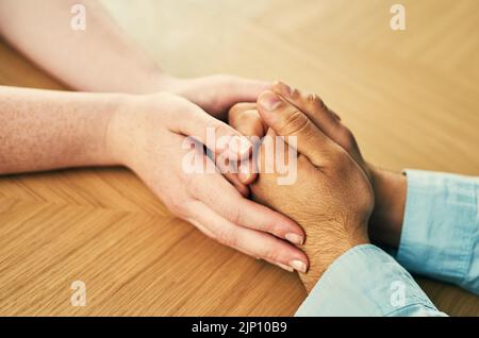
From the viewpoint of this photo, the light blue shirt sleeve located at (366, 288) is 57.0 cm away.
